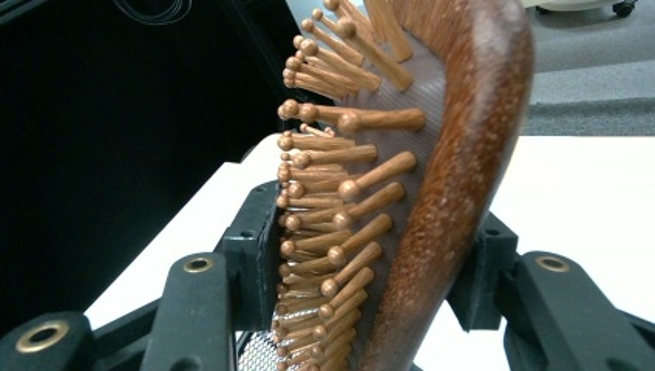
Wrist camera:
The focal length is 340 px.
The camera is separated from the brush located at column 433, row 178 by 59 mm.
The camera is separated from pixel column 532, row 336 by 66 mm.
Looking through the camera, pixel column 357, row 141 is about 79 mm away.
